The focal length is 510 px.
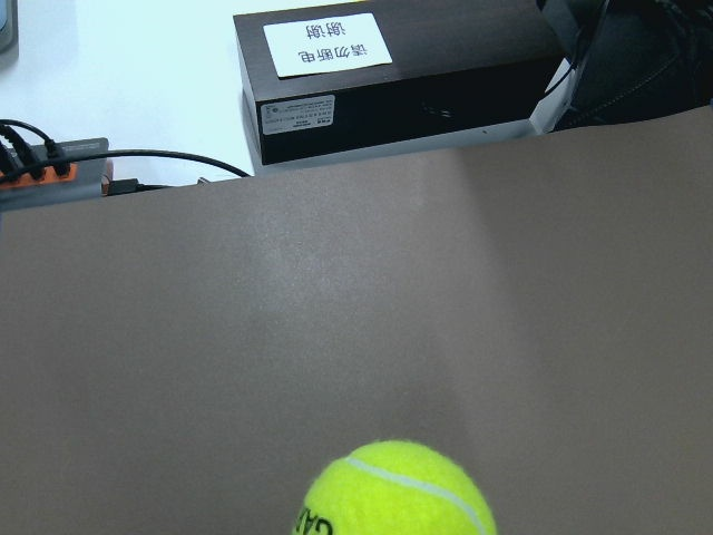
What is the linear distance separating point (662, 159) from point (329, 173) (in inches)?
7.55

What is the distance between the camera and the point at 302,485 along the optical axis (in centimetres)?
20.6

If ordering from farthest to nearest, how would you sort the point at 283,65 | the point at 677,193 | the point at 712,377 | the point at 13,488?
1. the point at 283,65
2. the point at 677,193
3. the point at 712,377
4. the point at 13,488

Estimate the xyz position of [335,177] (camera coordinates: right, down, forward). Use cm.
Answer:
(-1.1, -4.6, 26.9)

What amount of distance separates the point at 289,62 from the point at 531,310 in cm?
22.6

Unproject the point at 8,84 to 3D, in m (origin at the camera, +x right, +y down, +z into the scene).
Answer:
(-0.273, -0.142, 0.400)

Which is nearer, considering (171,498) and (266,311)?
(171,498)

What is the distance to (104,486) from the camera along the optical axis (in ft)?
0.65

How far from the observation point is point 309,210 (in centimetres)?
25.9

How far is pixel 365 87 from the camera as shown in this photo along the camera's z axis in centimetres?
34.7

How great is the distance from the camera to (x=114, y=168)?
0.37m

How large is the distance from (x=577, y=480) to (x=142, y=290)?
207mm

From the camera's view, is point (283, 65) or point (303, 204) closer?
point (303, 204)

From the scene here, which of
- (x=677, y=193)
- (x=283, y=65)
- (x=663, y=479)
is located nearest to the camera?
(x=663, y=479)

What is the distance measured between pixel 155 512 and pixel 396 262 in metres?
0.15

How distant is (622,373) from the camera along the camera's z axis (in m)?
0.24

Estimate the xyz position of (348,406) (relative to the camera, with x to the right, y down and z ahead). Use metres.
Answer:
(-0.004, 0.060, 0.220)

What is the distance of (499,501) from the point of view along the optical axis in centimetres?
21.0

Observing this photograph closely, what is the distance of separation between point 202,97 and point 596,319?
13.04 inches

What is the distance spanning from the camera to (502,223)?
267 millimetres

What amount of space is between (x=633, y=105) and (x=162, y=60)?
1.246 ft

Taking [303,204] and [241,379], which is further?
[303,204]

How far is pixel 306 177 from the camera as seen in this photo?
0.27 m
